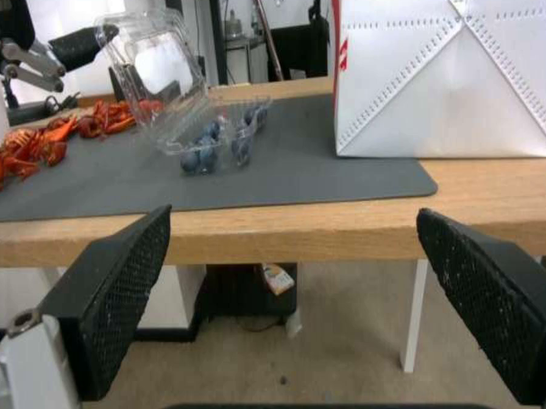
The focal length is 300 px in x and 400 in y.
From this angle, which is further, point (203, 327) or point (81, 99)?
point (203, 327)

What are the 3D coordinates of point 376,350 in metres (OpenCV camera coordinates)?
(0.388, 0.413, 1.110)

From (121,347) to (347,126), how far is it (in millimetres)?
266

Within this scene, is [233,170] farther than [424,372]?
No

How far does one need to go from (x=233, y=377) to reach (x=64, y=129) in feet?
2.717

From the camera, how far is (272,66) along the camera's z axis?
2789 mm

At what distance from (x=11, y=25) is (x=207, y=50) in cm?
124.9

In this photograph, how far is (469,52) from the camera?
0.819 ft

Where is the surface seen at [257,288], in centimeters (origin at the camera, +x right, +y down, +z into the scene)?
(-7.0, 28.3, 130.9)

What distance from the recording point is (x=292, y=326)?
120.4 cm

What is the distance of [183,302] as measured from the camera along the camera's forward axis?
3.851 ft

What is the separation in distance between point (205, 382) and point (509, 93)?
1.081m

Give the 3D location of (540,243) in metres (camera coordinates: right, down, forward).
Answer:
(0.180, 0.020, 0.200)

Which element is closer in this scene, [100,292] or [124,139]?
[100,292]

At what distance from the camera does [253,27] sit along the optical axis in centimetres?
257.0

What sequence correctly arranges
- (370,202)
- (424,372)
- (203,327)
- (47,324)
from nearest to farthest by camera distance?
(47,324) → (370,202) → (424,372) → (203,327)

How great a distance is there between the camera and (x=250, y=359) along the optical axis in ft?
3.672

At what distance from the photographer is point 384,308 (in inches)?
49.84

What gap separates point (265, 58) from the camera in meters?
2.638

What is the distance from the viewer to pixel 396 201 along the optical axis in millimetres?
237

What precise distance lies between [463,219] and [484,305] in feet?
0.473

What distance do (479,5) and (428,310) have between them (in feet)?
3.960

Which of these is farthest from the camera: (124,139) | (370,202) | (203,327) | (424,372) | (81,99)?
(203,327)
